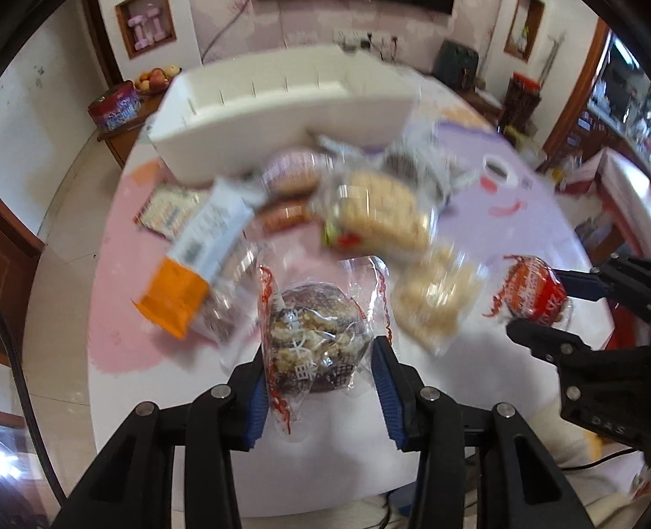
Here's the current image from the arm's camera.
the pale rice cake pack located at <383, 214> vs the orange-and-white bag located at <195, 261> nearer:
The orange-and-white bag
the round table located at <122, 329> distance from viewpoint:
206 millimeters
distance between the orange-and-white bag located at <195, 261> and the pale rice cake pack located at <383, 214>:
153 millimeters
the point at <436, 315> depth from viewpoint:
203 millimeters
the white bin located at <280, 115> depth (from camera):
239 millimeters
sensor-to-red snack located at <535, 293> distance:
120 millimeters
